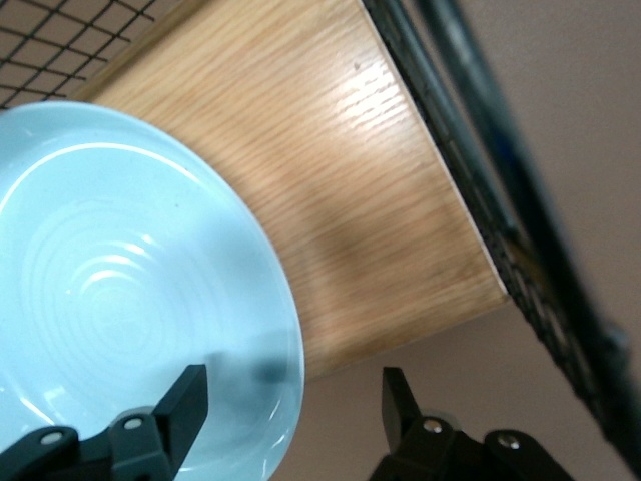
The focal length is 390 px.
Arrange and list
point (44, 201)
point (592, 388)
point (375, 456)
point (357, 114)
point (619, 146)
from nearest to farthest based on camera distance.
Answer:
point (357, 114)
point (44, 201)
point (619, 146)
point (592, 388)
point (375, 456)

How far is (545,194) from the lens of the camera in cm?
27.1

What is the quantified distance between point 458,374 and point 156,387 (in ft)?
0.769

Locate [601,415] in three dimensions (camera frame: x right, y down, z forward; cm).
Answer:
(21.3, 13.2, 29.3)

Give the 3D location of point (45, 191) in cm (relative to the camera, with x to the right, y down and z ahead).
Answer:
(-12.1, -2.2, 16.8)

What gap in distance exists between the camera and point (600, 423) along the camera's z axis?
29.6 centimetres

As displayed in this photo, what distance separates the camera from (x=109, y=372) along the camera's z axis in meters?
0.184

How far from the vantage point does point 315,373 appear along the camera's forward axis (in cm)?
16.3

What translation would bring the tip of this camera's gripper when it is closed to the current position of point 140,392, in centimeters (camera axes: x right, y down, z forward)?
(-7.5, 1.1, 1.8)

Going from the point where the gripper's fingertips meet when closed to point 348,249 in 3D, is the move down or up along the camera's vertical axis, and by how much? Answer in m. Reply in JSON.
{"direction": "up", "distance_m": 0.057}

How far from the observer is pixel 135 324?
0.174 m

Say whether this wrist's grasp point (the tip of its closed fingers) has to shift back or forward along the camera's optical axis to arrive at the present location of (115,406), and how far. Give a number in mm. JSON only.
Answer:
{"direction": "forward", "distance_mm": 23}

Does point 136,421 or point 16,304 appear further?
point 16,304

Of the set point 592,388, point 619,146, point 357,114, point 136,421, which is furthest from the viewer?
point 592,388

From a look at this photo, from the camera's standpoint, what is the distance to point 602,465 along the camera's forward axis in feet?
0.993

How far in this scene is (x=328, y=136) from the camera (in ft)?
0.462

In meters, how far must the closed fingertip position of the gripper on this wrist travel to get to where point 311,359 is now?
0.013

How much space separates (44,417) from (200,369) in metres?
0.115

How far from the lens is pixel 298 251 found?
15.3 centimetres

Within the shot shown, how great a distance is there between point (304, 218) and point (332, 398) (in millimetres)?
246

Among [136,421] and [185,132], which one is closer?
[136,421]

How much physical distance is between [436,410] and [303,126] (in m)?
0.279

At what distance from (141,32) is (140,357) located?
13.8cm

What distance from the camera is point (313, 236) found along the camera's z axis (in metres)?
0.150

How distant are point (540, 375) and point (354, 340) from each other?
0.726 ft

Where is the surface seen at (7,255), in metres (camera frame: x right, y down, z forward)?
(-0.149, 0.006, 0.181)

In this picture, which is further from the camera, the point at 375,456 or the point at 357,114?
the point at 375,456
